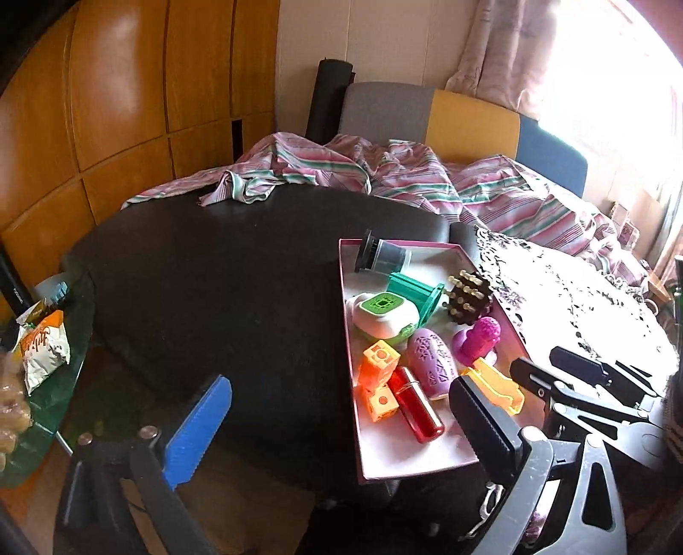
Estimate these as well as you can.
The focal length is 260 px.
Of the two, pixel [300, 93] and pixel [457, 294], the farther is pixel [300, 93].
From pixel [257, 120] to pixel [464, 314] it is 140 centimeters.
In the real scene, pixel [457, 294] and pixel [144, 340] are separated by 37 centimeters, point to point.
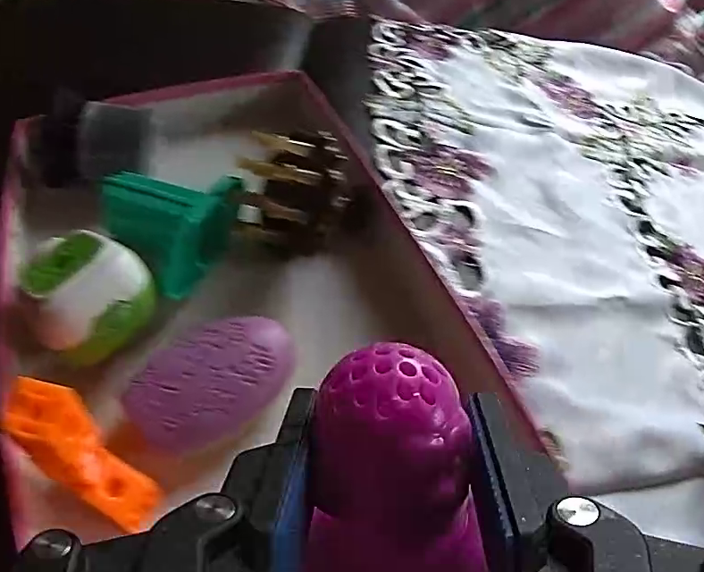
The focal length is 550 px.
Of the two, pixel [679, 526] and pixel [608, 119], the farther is pixel [608, 119].
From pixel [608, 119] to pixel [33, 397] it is 48 centimeters.
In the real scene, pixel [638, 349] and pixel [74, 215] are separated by 32 centimeters, point to point.
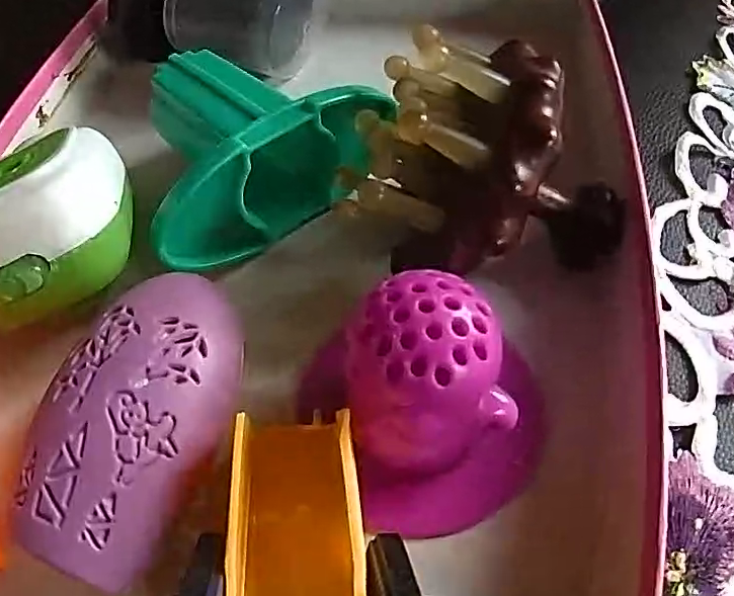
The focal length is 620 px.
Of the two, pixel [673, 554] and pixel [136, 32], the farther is pixel [136, 32].
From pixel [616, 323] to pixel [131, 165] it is 16 centimeters.
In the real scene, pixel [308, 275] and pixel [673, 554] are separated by 12 centimeters, point to point.
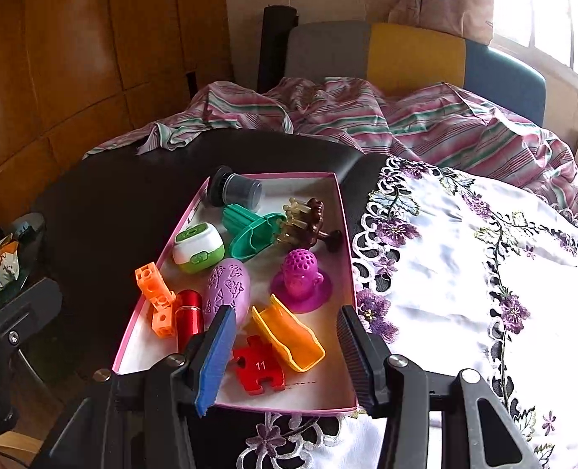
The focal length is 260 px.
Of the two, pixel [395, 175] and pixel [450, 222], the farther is pixel [395, 175].
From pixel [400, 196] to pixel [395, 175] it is 6 centimeters.
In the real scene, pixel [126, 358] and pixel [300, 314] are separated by 16 centimeters, point to point.
